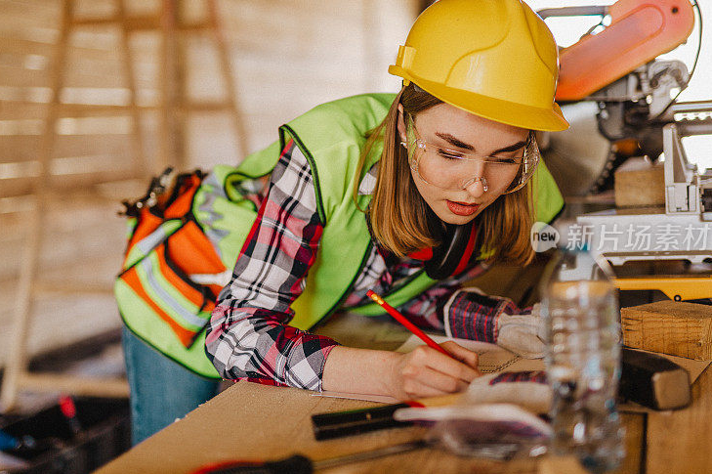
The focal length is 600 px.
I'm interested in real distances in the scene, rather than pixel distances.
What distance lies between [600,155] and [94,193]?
239 cm

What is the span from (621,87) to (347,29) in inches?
172

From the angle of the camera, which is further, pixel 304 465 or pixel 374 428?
pixel 374 428

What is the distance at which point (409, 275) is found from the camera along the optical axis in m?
1.36

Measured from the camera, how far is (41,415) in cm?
227

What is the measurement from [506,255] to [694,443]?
0.71m

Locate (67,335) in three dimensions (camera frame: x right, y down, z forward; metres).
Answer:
(-1.44, 0.49, 3.00)

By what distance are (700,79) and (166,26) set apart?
11.1 feet

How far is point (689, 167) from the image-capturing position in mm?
1145

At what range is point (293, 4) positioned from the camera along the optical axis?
4.40 m

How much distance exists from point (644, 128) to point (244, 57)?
2.95 metres

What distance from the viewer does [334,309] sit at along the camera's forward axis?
1.31 meters

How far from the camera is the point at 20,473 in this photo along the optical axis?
5.91 ft

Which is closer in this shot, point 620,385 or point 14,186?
point 620,385

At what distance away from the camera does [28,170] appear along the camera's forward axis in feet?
8.65

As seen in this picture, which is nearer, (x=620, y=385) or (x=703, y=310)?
(x=620, y=385)

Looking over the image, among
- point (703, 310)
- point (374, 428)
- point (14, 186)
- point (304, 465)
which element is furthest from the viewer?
point (14, 186)

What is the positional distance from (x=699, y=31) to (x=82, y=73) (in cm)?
257

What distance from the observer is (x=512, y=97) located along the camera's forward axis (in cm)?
98

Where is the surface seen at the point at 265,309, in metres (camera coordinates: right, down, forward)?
(-0.16, 0.13, 1.08)

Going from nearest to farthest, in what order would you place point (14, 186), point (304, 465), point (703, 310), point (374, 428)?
1. point (304, 465)
2. point (374, 428)
3. point (703, 310)
4. point (14, 186)

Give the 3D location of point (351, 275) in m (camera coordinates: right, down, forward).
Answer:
(-0.01, 0.08, 1.26)

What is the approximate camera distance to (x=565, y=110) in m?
1.54
